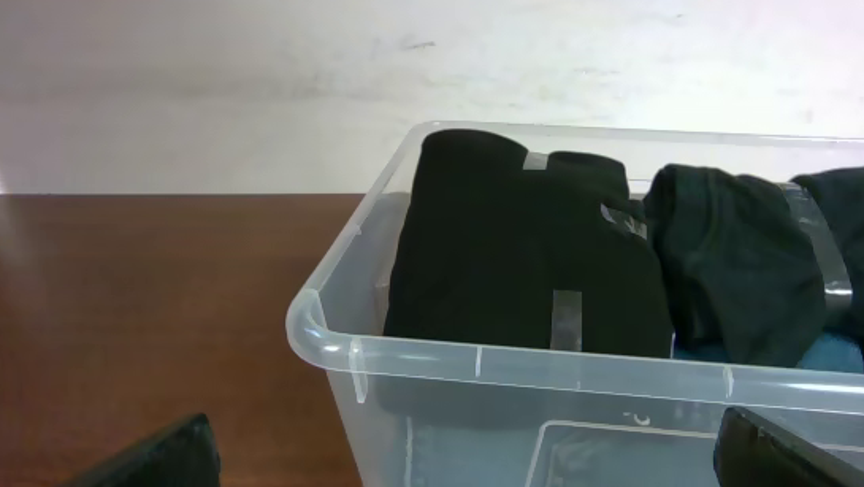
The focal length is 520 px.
Measured along the approach axis, the fingertips are short of the grey strip near column 806, row 210 by twenty centimetres.
The remaining forward travel before the fingers are even with the container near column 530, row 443 is eight centimetres.
To grasp the grey strip near column 806, row 210, the jaws have to slide right.
To center the container on the tool axis, the gripper moves two centimetres right and nine centimetres down.
